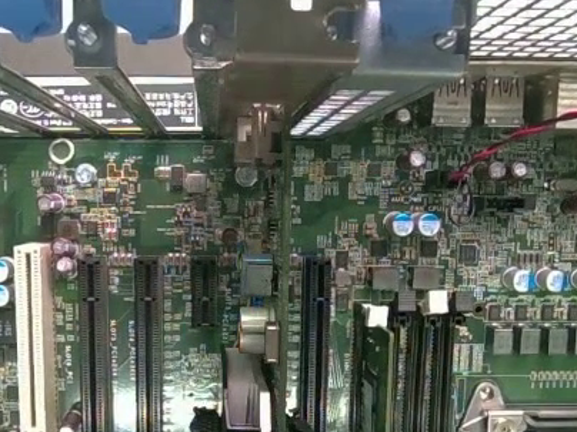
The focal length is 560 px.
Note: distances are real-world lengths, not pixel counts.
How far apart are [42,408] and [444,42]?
17.3cm

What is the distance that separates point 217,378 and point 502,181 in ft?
0.418

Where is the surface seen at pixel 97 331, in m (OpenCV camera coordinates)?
(-0.071, 0.043, 0.199)

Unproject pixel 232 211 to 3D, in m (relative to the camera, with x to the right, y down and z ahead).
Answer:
(-0.021, -0.001, 0.206)

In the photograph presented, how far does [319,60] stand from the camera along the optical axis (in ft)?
0.331

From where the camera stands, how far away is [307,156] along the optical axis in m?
0.209

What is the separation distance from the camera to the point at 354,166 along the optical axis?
212 mm

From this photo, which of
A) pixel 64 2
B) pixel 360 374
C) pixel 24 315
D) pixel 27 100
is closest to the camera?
pixel 64 2

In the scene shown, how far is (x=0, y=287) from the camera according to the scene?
0.620 ft

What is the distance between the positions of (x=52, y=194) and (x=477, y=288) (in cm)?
16.2

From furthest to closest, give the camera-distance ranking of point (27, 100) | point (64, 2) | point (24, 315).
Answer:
point (24, 315), point (27, 100), point (64, 2)

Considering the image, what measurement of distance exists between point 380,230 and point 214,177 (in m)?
0.064

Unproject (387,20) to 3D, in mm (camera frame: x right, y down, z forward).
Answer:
(15, -31, 93)

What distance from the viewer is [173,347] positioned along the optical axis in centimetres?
20.4

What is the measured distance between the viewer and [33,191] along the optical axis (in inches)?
7.73

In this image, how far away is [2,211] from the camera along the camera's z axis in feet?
0.639

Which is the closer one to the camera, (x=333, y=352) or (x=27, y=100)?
(x=27, y=100)

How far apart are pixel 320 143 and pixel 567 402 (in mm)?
139

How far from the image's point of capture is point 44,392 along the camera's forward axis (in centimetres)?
18.7

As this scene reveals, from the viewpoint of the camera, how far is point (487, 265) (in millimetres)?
219

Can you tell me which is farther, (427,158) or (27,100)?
(427,158)

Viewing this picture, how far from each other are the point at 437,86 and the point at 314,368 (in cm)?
12.9

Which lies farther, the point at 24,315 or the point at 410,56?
the point at 24,315
